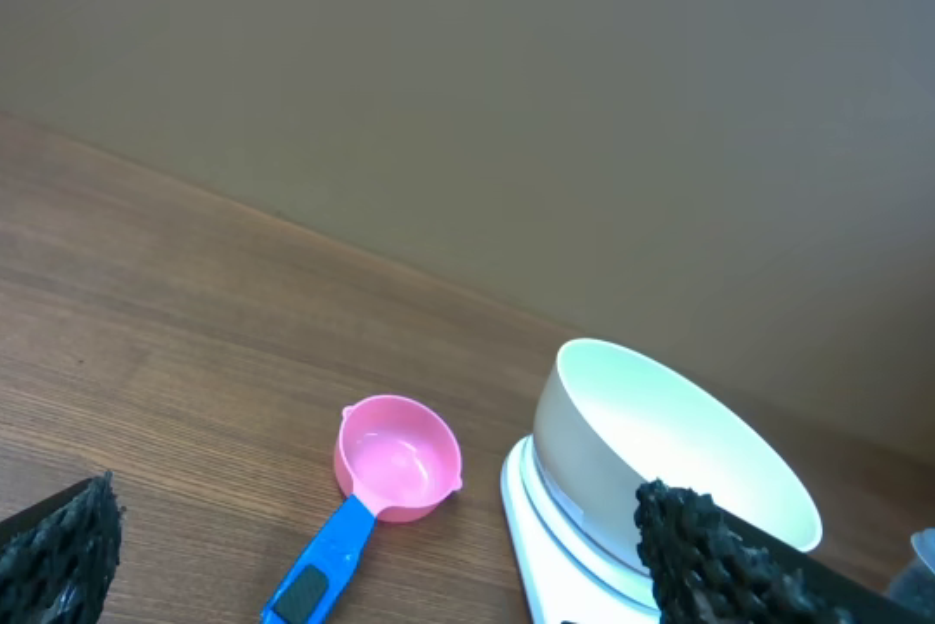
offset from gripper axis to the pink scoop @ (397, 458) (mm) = right by 3; down by 162
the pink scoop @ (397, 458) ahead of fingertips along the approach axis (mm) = 203
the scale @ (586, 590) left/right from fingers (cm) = right by 10
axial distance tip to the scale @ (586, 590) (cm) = 14
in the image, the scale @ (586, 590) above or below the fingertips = below
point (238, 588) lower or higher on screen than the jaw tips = lower
